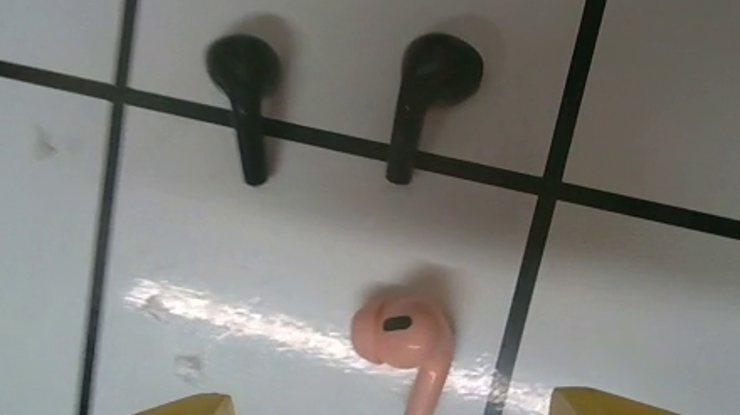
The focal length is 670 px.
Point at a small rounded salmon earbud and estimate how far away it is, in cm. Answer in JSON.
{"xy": [404, 333], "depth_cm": 13.9}
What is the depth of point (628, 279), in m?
0.141
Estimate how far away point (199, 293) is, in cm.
15.8
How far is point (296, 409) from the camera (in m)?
0.159
